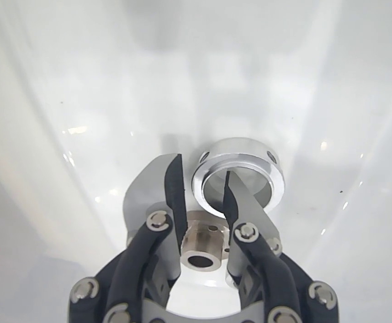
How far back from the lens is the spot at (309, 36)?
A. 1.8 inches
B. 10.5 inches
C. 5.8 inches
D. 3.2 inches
D
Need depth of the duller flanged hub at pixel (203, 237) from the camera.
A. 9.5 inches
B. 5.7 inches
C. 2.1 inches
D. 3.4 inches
B
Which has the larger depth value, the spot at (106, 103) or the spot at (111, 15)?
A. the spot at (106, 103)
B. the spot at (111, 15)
A
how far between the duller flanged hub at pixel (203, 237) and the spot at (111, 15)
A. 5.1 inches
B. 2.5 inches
A
